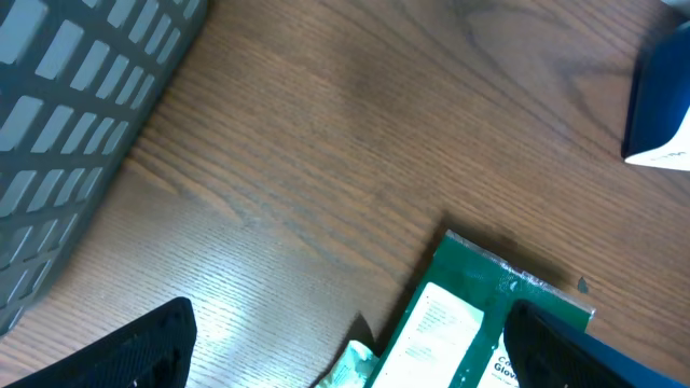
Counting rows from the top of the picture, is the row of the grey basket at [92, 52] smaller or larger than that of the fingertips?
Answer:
The row number is smaller for the grey basket at [92, 52].
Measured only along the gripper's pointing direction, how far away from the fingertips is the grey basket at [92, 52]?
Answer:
109 millimetres or so.
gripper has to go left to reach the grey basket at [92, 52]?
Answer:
yes
